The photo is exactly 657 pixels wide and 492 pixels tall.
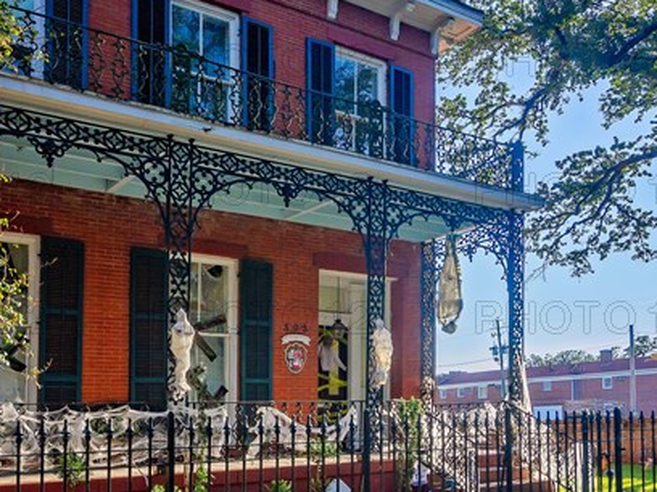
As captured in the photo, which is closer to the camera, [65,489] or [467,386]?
[65,489]

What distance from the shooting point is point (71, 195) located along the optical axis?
38.9 ft

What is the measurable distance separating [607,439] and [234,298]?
5610 mm

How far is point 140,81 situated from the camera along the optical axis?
1154 centimetres

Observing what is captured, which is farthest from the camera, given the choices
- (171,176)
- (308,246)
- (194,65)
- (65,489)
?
(308,246)

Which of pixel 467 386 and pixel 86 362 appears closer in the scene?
pixel 86 362

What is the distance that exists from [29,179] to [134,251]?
1.73m

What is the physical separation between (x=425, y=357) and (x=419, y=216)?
3370mm

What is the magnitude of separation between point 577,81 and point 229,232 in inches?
317

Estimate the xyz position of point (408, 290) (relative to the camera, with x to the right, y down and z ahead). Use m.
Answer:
(1.34, 0.75, 15.61)

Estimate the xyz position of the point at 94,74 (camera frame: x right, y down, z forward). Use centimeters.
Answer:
(-287, -210, 1122)

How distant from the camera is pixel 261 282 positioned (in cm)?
1366

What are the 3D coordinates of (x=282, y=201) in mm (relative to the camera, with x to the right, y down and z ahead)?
(-665, -642, 13340)

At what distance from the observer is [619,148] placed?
719 inches

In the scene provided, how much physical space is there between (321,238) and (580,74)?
590 centimetres

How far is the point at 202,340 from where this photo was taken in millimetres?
13195

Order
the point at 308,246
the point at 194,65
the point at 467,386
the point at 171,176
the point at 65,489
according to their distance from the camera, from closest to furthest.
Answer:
the point at 65,489, the point at 171,176, the point at 194,65, the point at 308,246, the point at 467,386

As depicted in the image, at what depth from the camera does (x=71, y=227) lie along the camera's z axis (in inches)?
464

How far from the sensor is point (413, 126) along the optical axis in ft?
48.6

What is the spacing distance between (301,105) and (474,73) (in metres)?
6.83

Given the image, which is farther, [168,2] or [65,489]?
[168,2]

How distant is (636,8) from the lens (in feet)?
56.6

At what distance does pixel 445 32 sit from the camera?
16.1 metres
